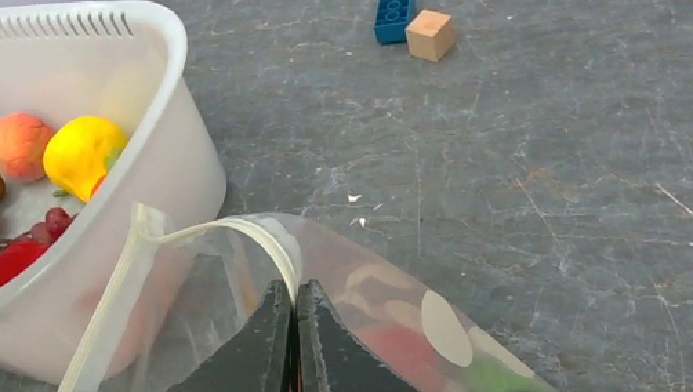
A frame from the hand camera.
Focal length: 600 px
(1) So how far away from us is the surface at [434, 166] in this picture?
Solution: 470 millimetres
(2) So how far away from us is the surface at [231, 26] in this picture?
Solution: 665 millimetres
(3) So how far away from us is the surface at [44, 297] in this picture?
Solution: 309 millimetres
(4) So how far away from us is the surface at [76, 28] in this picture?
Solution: 467 millimetres
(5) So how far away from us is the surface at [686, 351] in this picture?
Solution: 344 millimetres
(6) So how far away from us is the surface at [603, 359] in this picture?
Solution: 350 millimetres
